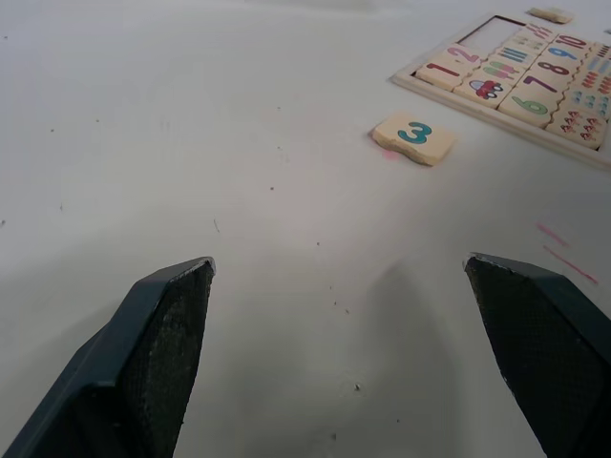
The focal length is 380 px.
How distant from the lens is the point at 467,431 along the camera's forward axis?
0.320ft

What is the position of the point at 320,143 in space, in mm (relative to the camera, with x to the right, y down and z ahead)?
(7, -40, 177)

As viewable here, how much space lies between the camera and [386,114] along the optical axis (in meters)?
0.204

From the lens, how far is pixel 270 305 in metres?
0.116

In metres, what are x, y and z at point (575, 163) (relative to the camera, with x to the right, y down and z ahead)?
(0.139, -0.034, 0.192)

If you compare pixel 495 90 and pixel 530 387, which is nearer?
pixel 530 387

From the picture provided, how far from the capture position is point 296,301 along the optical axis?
0.389 feet

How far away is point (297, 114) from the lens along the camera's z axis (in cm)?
19.3

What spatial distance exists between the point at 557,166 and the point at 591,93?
9.8cm

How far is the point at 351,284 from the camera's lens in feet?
0.411

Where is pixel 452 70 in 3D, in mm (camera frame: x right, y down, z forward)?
(94, -102, 240)

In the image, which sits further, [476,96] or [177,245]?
[476,96]

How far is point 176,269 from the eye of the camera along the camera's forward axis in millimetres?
86

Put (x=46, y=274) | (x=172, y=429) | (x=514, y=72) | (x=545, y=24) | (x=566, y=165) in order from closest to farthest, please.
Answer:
(x=172, y=429)
(x=46, y=274)
(x=566, y=165)
(x=514, y=72)
(x=545, y=24)

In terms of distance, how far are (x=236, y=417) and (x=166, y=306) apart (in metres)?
0.040

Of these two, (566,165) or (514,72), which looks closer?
(566,165)

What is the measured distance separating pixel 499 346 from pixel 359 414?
3.9 cm

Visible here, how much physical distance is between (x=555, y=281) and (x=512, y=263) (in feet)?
0.043

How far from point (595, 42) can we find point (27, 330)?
42.6cm

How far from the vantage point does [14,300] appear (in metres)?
0.108

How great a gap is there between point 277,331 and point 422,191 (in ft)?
0.299

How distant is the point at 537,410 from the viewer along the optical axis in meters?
0.072

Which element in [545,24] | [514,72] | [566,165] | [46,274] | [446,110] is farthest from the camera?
[545,24]
